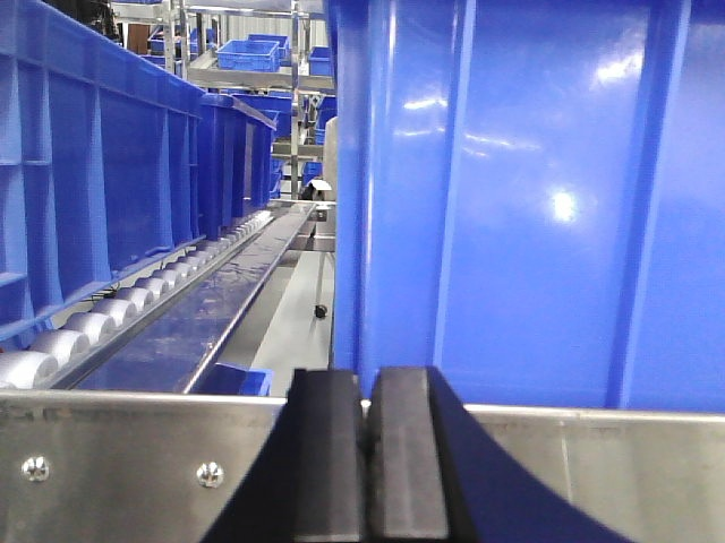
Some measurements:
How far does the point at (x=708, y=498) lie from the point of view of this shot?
approx. 211 mm

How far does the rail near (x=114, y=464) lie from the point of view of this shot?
approx. 201 mm

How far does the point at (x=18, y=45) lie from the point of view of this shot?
approx. 266 mm

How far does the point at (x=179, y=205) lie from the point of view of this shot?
approx. 565 mm

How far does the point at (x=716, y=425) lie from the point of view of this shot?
approx. 191 mm

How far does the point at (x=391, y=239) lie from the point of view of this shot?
approx. 205 mm

